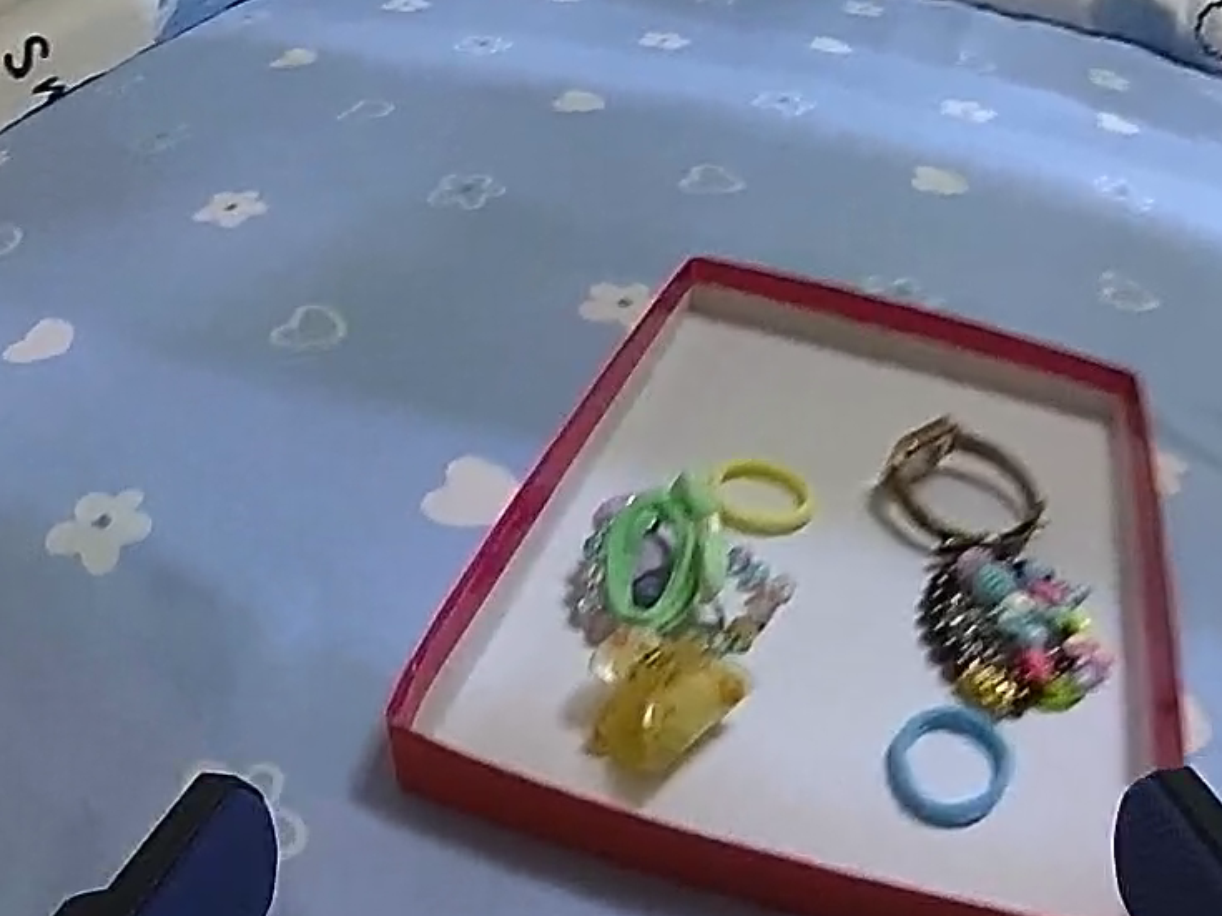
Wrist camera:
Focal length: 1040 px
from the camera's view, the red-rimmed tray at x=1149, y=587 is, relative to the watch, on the right.
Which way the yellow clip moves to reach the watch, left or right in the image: right.
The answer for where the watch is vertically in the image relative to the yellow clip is up.
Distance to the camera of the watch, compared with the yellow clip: farther.
